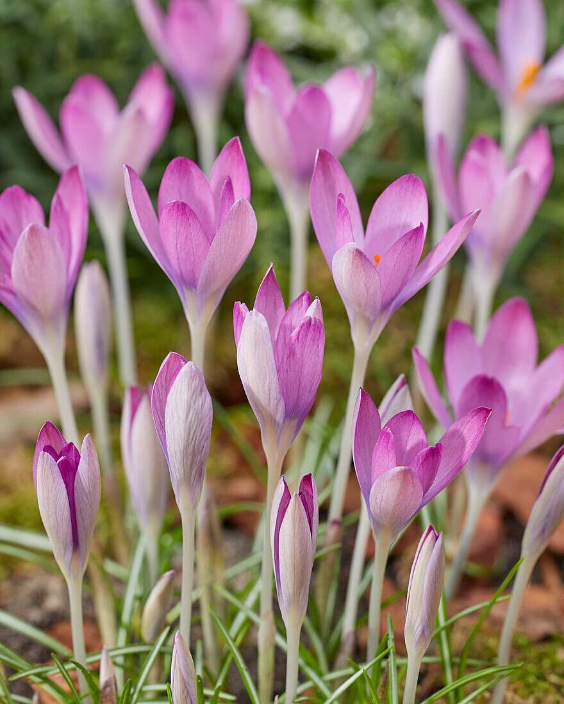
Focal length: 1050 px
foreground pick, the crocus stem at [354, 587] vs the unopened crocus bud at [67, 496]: The unopened crocus bud.
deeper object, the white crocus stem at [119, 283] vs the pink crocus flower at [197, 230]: The white crocus stem.
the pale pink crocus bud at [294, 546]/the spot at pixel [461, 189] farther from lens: The spot at pixel [461, 189].
